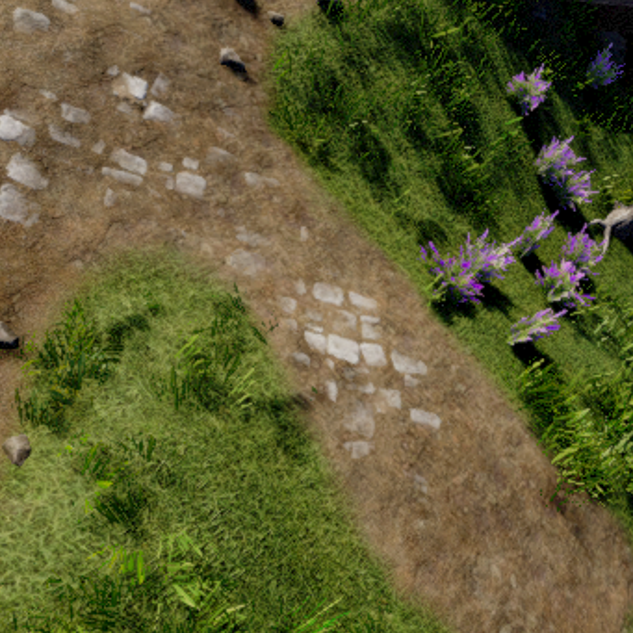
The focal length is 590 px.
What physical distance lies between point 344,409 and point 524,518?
2084 mm

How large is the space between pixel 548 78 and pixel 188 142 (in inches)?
227

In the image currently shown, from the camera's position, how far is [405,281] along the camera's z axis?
664 centimetres

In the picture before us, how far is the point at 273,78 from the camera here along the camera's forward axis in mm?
7155

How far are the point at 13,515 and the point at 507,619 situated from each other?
13.0 feet

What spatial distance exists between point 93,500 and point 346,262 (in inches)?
138

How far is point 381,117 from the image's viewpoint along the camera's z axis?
7.54 meters

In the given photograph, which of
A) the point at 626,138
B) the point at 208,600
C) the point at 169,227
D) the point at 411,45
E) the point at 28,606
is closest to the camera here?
the point at 28,606

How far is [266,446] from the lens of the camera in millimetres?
4881

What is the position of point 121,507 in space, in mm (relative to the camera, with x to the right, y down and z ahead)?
(-1340, 1352, 4258)

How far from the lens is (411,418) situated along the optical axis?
5556mm

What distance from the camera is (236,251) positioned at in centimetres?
596

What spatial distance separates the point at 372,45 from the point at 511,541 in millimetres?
6114

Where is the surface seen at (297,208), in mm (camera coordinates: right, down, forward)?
(-164, -1149, 6560)

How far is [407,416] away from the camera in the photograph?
555 centimetres

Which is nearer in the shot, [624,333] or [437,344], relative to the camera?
[437,344]

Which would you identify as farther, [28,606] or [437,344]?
[437,344]

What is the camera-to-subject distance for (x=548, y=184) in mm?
8755

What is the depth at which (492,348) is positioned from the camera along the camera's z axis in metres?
6.48

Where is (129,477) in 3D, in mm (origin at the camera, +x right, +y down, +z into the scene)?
(-1323, 1175, 4379)

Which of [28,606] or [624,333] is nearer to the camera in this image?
[28,606]

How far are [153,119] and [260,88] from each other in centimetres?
144

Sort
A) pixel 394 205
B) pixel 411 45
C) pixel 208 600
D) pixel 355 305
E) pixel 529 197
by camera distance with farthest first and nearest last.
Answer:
pixel 529 197
pixel 411 45
pixel 394 205
pixel 355 305
pixel 208 600
